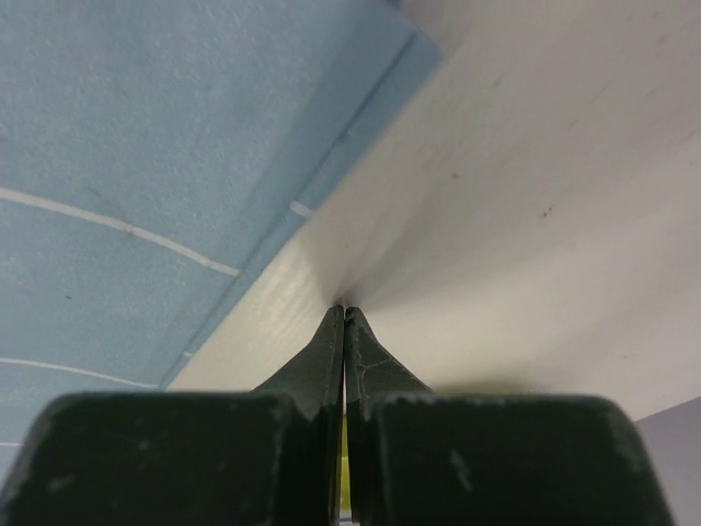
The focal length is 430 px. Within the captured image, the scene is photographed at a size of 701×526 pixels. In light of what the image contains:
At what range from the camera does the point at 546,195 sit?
0.12m

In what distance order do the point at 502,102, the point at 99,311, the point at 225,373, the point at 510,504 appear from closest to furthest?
the point at 510,504 < the point at 502,102 < the point at 99,311 < the point at 225,373

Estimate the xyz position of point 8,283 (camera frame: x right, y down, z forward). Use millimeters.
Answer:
(-92, 5, 114)

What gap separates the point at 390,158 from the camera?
10.0 cm

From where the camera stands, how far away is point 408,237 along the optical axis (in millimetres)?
124

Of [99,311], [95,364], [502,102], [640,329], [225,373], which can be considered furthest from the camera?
[640,329]

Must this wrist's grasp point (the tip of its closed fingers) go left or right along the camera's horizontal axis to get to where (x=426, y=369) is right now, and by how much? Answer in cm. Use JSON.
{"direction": "right", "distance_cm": 3.8}

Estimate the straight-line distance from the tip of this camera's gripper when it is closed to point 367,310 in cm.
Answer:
0.9

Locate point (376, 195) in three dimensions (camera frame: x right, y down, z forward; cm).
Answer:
(0.7, -1.7, 10.9)

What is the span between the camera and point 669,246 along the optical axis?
149mm

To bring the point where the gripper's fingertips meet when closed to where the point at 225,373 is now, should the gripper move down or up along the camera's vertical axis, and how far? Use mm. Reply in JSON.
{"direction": "down", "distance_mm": 28}

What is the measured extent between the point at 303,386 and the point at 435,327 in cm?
10.0

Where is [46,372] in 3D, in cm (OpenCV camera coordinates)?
(-11.0, 3.9, 15.4)

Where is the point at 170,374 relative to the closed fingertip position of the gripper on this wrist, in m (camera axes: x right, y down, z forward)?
(-0.070, 0.027, 0.020)

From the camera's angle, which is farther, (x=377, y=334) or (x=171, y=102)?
(x=377, y=334)

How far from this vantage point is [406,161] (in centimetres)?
10.2

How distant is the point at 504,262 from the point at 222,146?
97 millimetres

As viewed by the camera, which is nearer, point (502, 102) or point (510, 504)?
point (510, 504)

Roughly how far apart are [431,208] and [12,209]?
10.0 centimetres

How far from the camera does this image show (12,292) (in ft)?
0.38

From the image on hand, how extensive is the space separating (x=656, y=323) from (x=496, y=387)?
0.09 m

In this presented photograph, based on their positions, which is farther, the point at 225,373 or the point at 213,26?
the point at 225,373

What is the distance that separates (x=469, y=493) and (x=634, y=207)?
0.427ft

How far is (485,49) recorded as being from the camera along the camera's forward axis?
8.2 cm

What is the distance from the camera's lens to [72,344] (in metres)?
0.14

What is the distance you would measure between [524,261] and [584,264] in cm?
2.6

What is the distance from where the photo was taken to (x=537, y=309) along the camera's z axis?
17.2 cm
